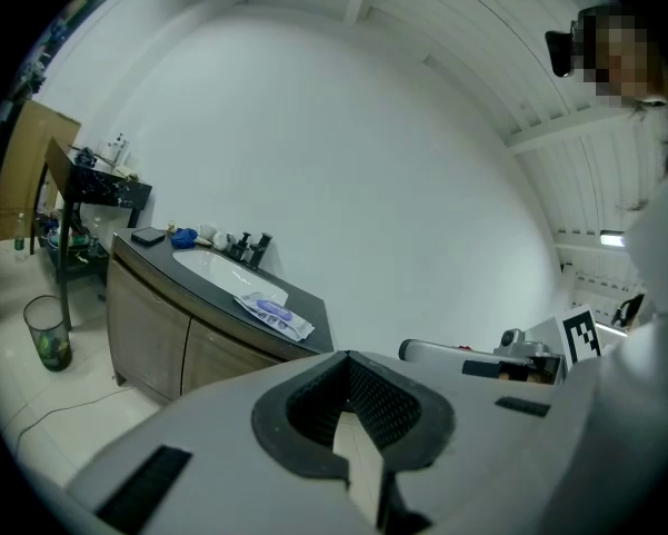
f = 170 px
Operator: Let me check the distance from the surface at (322, 199) to the surface at (221, 219). Answer in centimeters.
Robot: 53
Operator: Would you say the surface at (392, 217) lies more than 50 cm from where the camera is?
Robot: yes
Operator: What's the camera depth reading for the surface at (426, 221) in centimeters?
Robot: 90
